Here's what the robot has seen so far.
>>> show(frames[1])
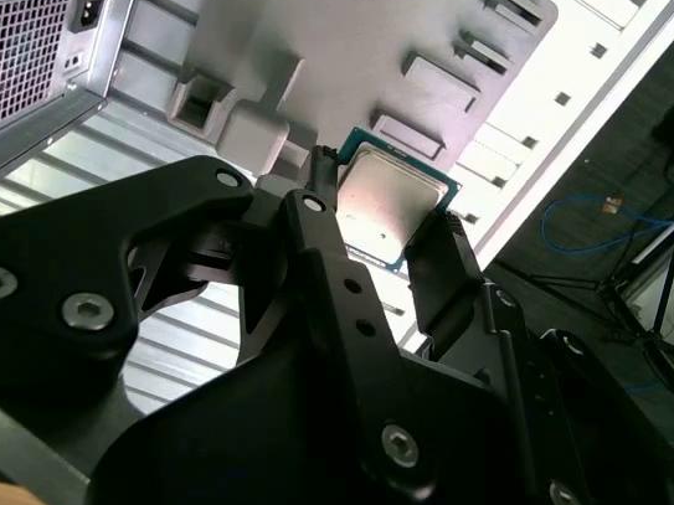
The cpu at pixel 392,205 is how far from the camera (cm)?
15.2 centimeters
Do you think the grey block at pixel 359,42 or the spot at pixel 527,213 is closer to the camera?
the grey block at pixel 359,42
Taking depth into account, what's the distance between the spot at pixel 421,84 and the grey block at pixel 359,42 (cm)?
5.3 centimeters
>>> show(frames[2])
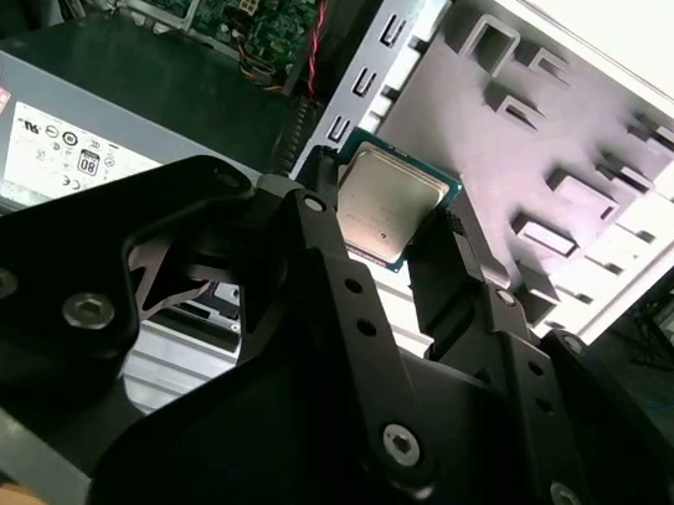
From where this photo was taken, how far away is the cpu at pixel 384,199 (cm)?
14.6 centimeters
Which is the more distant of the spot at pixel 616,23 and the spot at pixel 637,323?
the spot at pixel 637,323
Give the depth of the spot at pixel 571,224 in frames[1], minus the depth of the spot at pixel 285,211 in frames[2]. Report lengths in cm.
127.7 centimeters
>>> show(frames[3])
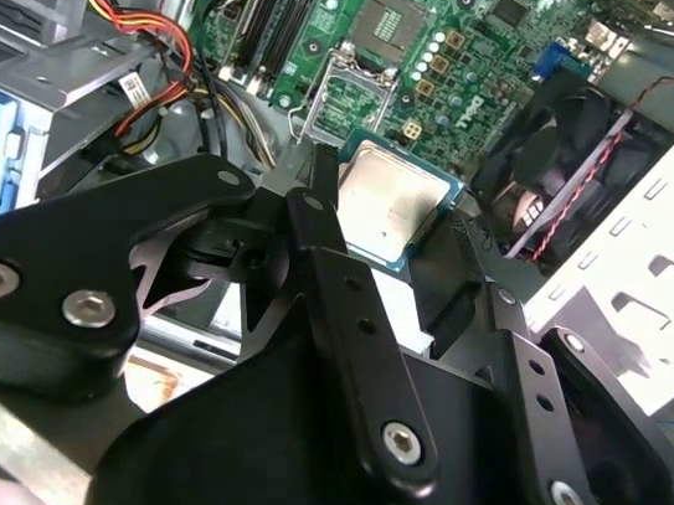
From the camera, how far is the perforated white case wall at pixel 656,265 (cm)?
43.2 centimeters
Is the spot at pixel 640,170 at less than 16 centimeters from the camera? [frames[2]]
no
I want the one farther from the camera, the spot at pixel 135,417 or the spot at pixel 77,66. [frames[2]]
the spot at pixel 77,66
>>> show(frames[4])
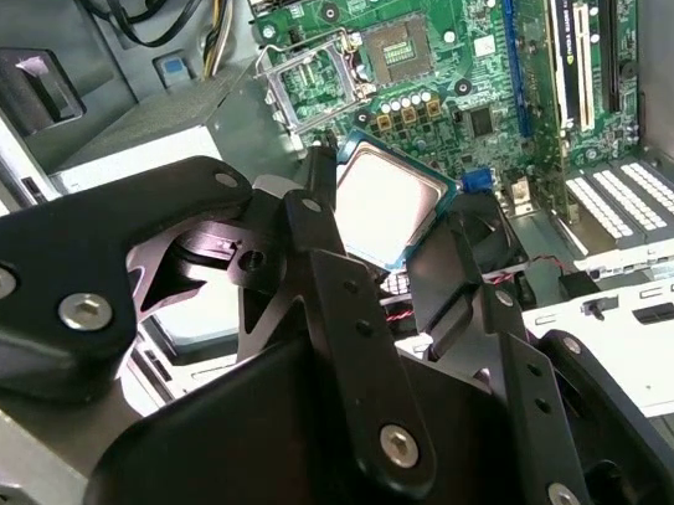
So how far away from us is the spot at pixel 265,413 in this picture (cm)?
7.0 centimeters
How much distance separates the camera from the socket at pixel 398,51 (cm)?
33.1 centimeters
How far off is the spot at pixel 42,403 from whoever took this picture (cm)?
6.4 centimeters
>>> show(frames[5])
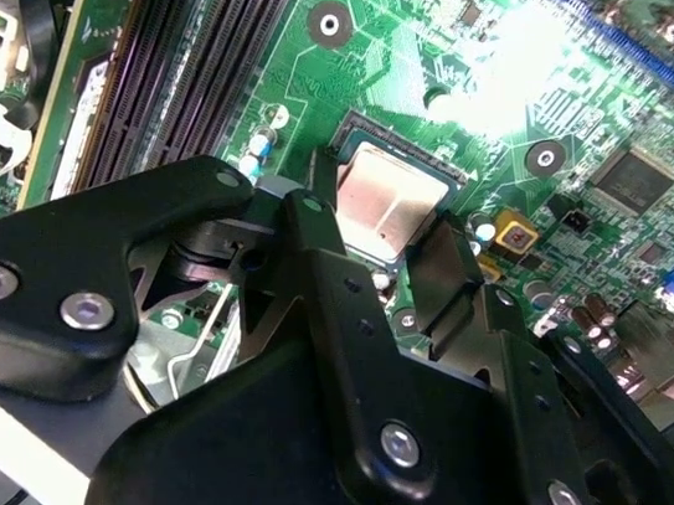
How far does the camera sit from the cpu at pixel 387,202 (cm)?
14.8 centimeters
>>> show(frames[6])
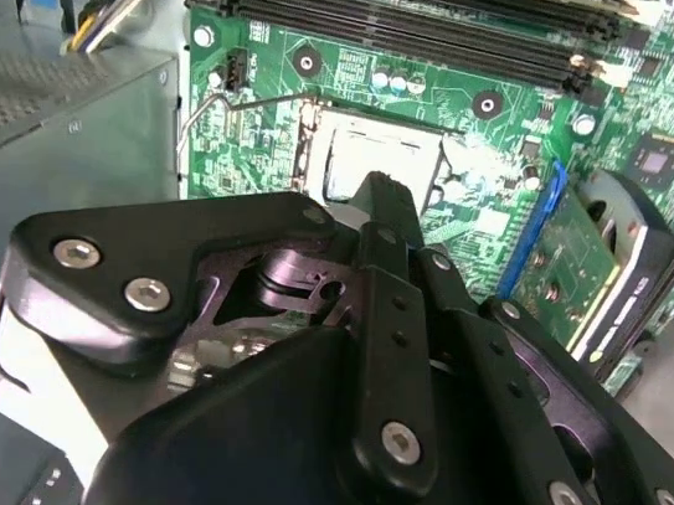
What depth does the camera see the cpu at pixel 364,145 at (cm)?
20.6 centimeters
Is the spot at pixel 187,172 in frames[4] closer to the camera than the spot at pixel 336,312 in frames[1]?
no
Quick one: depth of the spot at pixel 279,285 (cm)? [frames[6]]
11.3 centimeters
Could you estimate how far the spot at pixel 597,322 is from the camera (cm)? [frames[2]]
48.4 centimeters
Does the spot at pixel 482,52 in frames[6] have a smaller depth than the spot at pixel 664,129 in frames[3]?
yes
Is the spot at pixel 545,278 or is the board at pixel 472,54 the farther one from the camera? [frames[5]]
the spot at pixel 545,278
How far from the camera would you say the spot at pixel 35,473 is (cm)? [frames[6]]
18.3 centimeters
